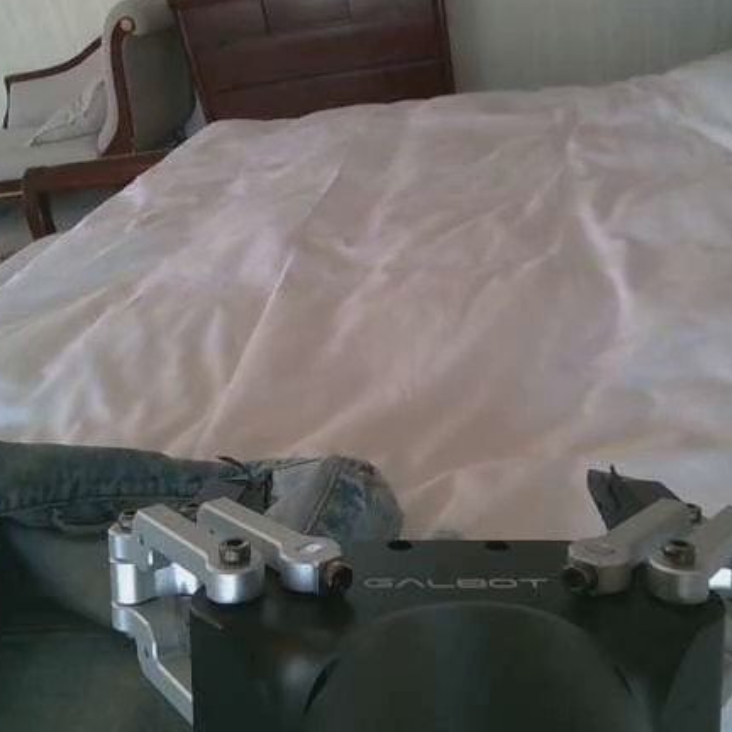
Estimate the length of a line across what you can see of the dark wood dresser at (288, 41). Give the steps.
Real span ≈ 112.5 cm
Endpoints: (189, 56), (444, 19)
Span in the image = √((444 − 189)² + (56 − 19)²) = 258 px
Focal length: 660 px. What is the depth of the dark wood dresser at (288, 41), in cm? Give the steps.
Distance = focal length × real span / span in the image = 660 × 112.5 / 258 = 287.8 cm
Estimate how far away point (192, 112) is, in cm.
337.6
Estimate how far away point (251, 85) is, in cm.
294.2
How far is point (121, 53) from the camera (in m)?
2.663
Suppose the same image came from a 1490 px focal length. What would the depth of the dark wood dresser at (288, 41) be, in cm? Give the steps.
Distance = focal length × real span / span in the image = 1490 × 112.5 / 258 = 649.7 cm
